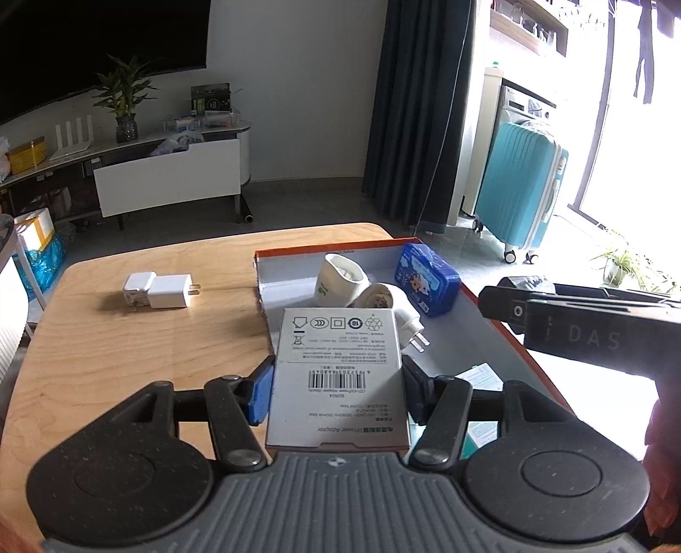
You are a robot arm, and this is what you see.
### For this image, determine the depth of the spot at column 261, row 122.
121.2 centimetres

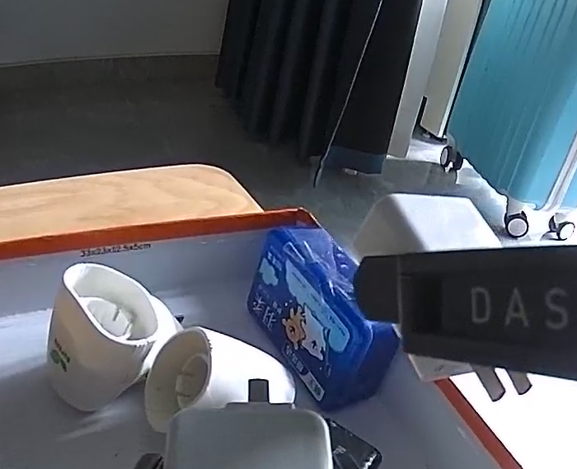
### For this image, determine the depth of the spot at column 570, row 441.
85.3 centimetres

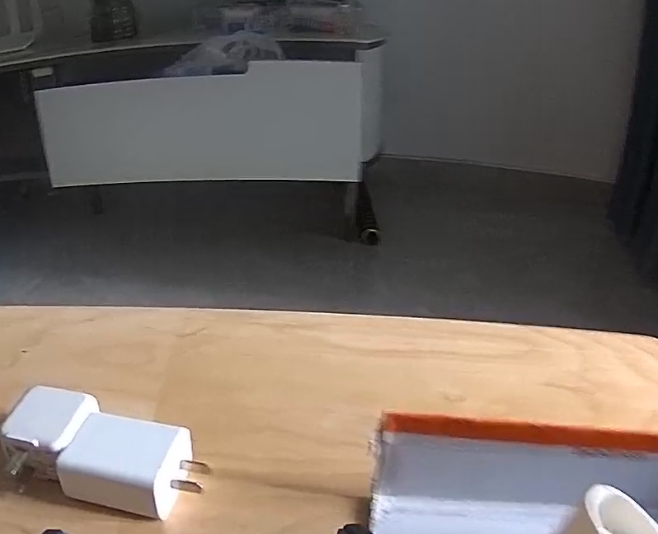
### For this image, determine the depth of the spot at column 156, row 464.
23.5 centimetres

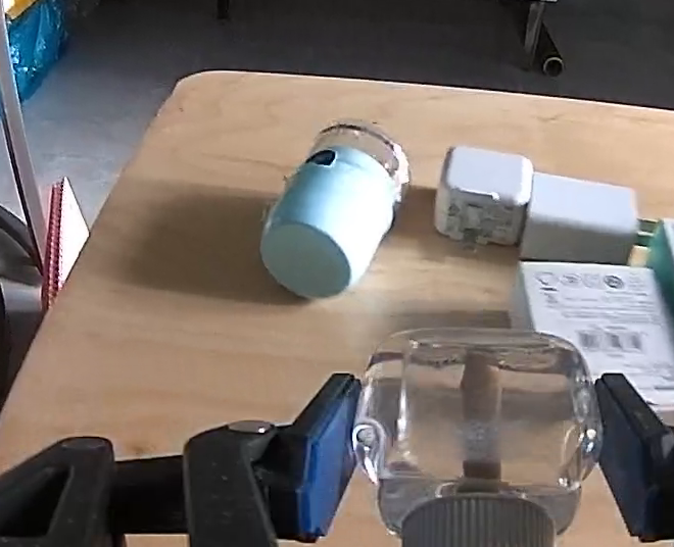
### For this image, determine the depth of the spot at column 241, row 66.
117.1 centimetres

